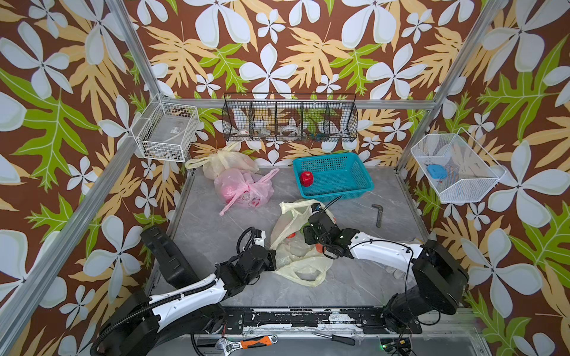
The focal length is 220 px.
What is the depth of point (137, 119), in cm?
80.0
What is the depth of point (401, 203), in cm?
108.8
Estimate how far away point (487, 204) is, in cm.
71.4
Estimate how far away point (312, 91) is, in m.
0.921
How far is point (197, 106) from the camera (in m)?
0.937
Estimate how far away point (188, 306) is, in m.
0.496
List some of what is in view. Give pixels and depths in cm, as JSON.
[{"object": "blue object in basket", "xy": [437, 171], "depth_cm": 84.9}, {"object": "black base rail", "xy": [234, 320], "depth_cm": 75.7}, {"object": "grey allen key", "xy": [380, 208], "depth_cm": 105.3}, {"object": "pale yellow bag at back", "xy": [228, 157], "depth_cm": 107.0}, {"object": "black handled screwdriver", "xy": [348, 340], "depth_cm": 71.4}, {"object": "pink plastic bag", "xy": [248, 190], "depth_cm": 101.1}]
